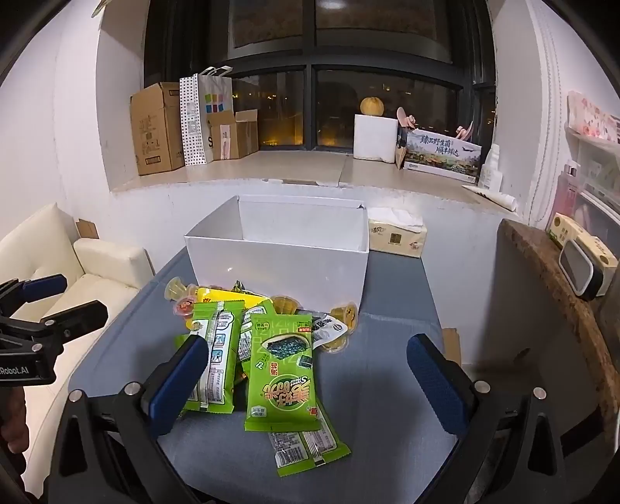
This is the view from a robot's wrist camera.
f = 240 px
sensor-to-pixel x=208, y=434 distance (mm):
213
extra camera distance pixel x=243, y=96 compared to pixel x=148, y=117 (mm):
252
pixel x=378, y=95 z distance from camera (mm):
815
pixel x=362, y=140 depth value (mm):
792
